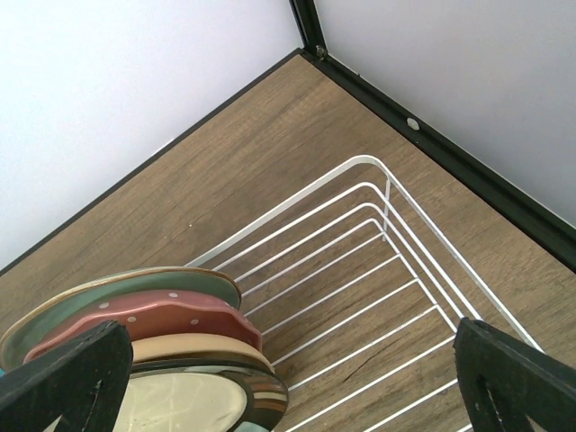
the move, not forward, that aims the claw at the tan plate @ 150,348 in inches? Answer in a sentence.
For a straight-on approach to the tan plate @ 150,348, shift the end effector 3.3 in to the left and 3.5 in down.
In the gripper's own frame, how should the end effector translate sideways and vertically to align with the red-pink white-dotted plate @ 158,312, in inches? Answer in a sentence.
Aligning the claw with the red-pink white-dotted plate @ 158,312 in the gripper's frame takes 3.7 in to the left and 3.7 in down.
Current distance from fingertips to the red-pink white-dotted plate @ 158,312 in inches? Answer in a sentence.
The red-pink white-dotted plate @ 158,312 is located 7.1 in from the end effector's fingertips.
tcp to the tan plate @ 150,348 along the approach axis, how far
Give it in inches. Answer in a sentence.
Depth-wise, along the approach, the tan plate @ 150,348 lies in front of the fingers by 3.3 in.
